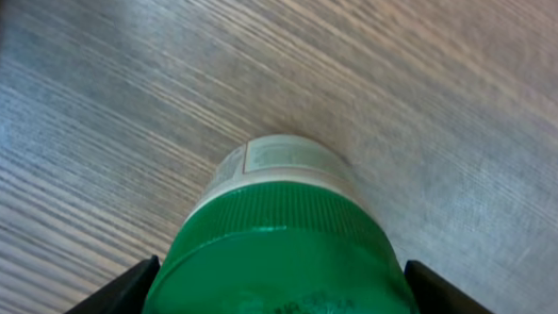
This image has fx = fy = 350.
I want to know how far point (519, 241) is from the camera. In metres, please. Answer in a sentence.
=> The scene depth at point (519, 241) is 0.162 meters.
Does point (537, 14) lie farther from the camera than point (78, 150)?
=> no
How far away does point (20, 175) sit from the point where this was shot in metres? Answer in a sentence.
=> In camera coordinates, point (20, 175) has a depth of 0.159 meters.
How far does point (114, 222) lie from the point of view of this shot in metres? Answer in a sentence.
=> Point (114, 222) lies at roughly 0.164 meters from the camera.
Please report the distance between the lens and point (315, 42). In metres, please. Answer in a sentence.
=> Looking through the camera, point (315, 42) is about 0.139 meters away.
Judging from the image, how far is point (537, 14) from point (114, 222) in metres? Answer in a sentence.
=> The Euclidean distance from point (537, 14) to point (114, 222) measures 0.203 meters.
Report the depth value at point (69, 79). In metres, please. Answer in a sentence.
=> The distance between the lens and point (69, 79) is 0.145 meters.
